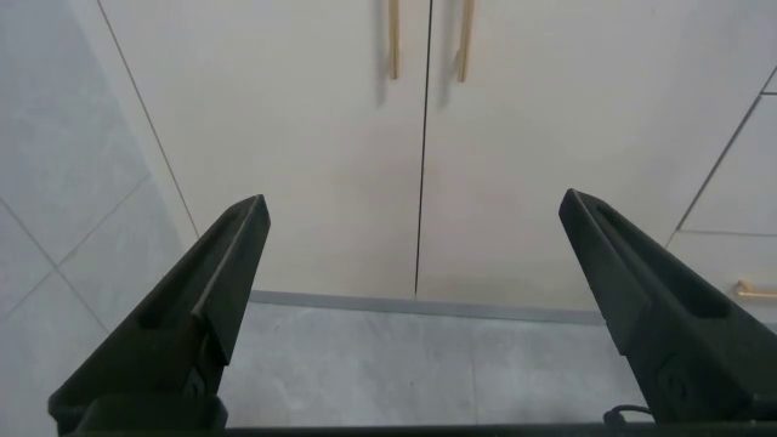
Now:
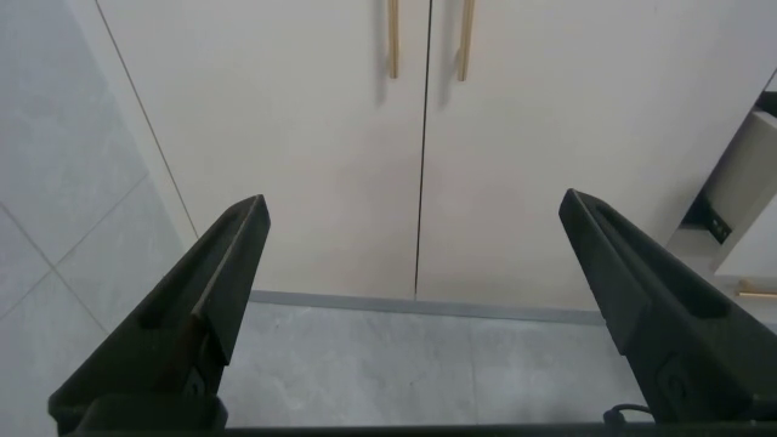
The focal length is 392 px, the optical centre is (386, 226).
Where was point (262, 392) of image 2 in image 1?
[263, 392]
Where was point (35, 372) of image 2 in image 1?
[37, 372]
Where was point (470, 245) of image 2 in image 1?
[470, 246]
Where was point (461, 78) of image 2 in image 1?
[461, 79]
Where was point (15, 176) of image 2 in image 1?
[17, 177]
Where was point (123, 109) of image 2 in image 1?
[124, 111]
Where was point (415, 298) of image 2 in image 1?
[416, 298]
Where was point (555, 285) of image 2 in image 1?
[555, 286]
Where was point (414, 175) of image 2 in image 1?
[414, 176]
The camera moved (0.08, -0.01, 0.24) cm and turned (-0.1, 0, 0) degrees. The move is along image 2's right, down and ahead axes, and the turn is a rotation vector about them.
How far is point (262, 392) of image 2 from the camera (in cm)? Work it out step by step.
Match in image 1: (263, 392)
Lens distortion: small
Without the rotation = (263, 392) rotated by (0.1, 0, 0) degrees = (263, 391)
Parallax in x = 263 − 262 = 1 px, too small to triangulate
Estimated depth ≈ 74.3 cm
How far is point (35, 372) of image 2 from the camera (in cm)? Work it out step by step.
Match in image 1: (37, 372)
Lens distortion: small
Without the rotation = (37, 372) rotated by (0.1, 0, 0) degrees = (37, 371)
Parallax in x = 37 − 35 = 2 px, too small to triangulate
Estimated depth ≈ 45.7 cm
